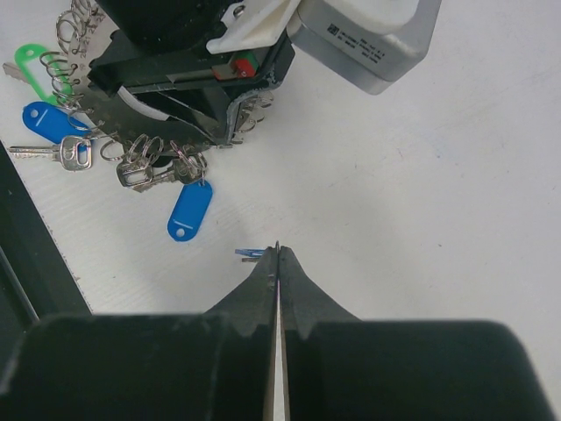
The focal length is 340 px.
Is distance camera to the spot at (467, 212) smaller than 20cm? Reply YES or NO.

NO

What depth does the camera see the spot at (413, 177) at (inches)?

roughly 11.4in

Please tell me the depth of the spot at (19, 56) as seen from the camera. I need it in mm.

roughly 239mm

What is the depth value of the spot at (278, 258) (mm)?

roughly 130mm

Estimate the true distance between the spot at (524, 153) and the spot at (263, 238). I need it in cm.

roughly 26.0cm

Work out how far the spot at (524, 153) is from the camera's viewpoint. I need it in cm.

roughly 31.8cm

